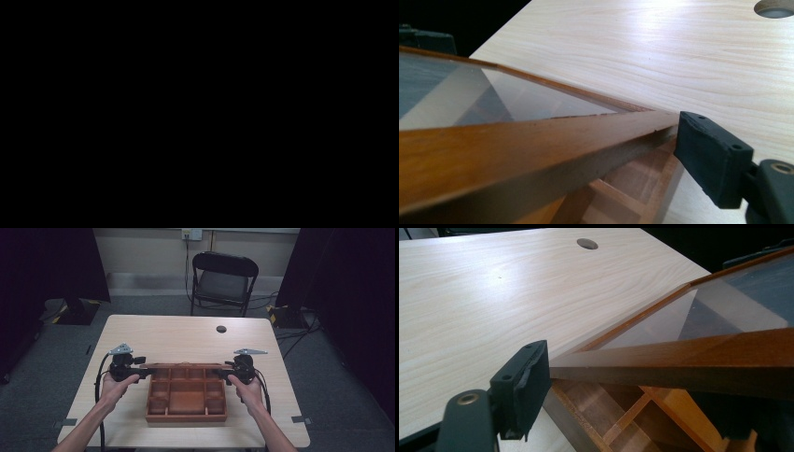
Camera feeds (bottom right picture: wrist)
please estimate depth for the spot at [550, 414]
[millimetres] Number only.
190
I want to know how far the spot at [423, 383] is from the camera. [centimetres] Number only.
18.5
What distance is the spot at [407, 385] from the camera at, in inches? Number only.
7.1
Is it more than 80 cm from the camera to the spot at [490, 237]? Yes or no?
no
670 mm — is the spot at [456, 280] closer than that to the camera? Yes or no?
yes
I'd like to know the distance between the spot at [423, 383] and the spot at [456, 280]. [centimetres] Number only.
15.7
